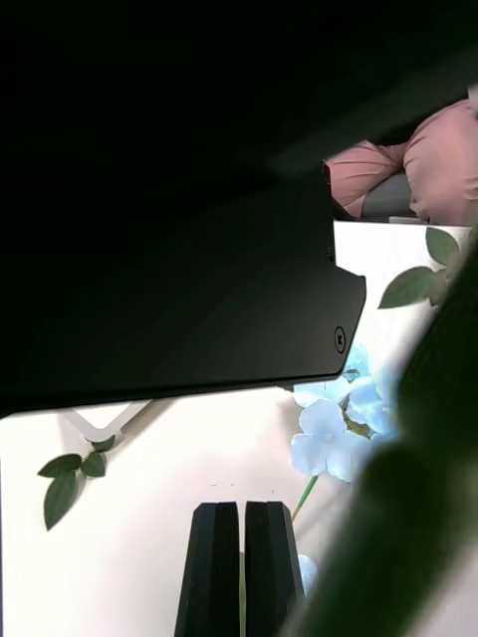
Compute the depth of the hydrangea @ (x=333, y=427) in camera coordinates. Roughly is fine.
28 cm

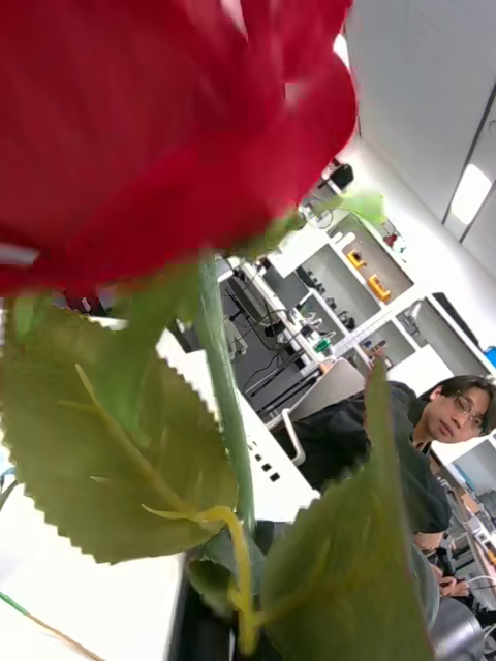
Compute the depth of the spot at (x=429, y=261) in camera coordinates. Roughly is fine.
443 cm

